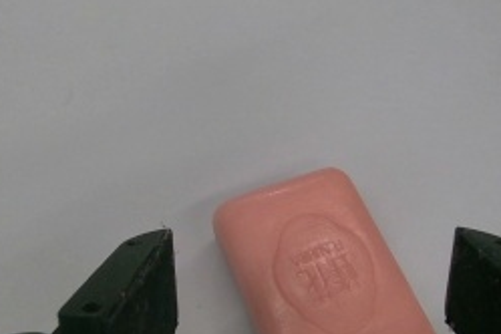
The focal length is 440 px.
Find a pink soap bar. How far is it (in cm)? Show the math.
Position in the image: (343, 326)
Opposite edges: (254, 317), (393, 259)
Apparent size = sqrt((393 - 254)^2 + (317 - 259)^2) = 151 px
Real size ≈ 5.2 cm
Depth = focal length * real size / apparent size = 440 * 5.2 / 151 = 15.2 cm
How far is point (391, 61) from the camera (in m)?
0.223
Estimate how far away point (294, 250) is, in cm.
14.9
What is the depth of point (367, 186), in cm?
19.3
